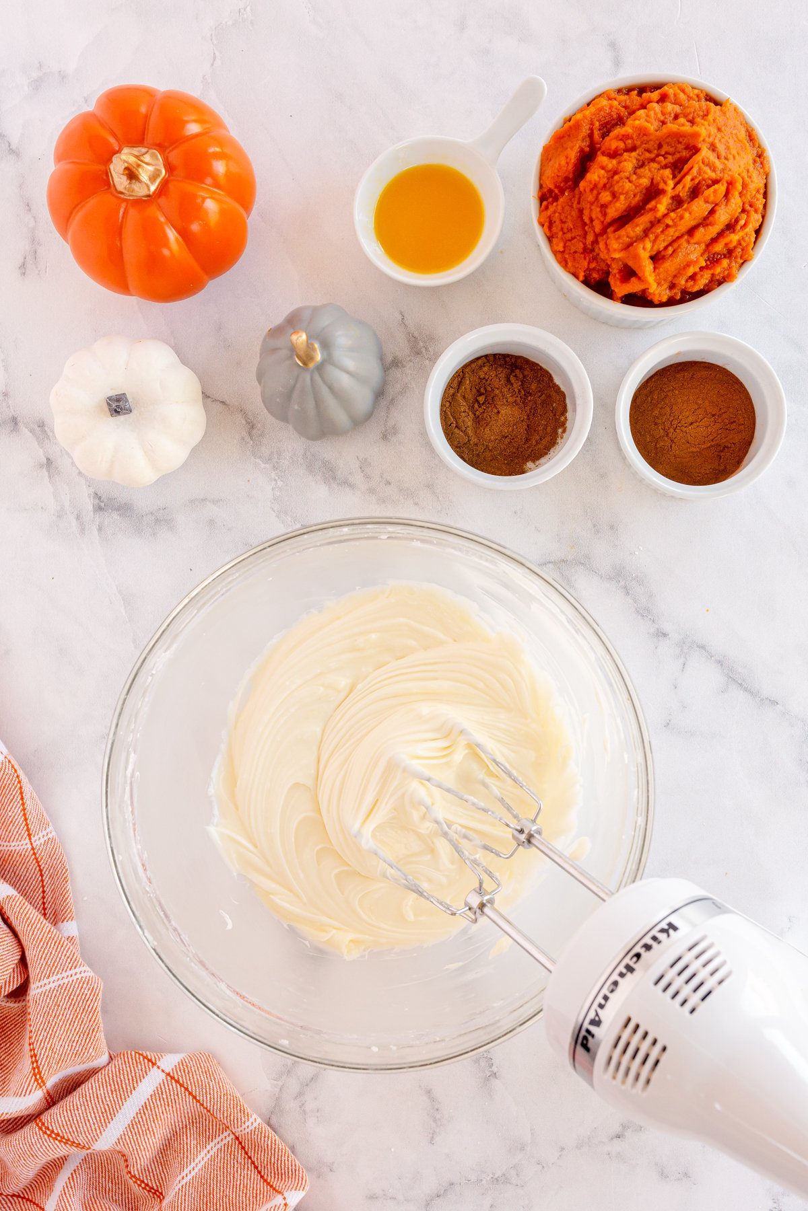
the whipped cream cheese at pixel 369,758 distance from viewpoint:
46.7 cm.
the white measuring cup at pixel 458,159 camera depth:
50.1 cm.
depth reading for the orange ceramic pumpkin at pixel 151,192:
47.8 cm.
viewer distance to the white ceramic pumpkin at pixel 127,411:
49.7 cm.
sensor-to-point at 157,750 distance:
49.2 cm.
distance the white ceramic pumpkin at pixel 127,411 to the whipped cream cheese at pixel 369,758:
18.9 cm.
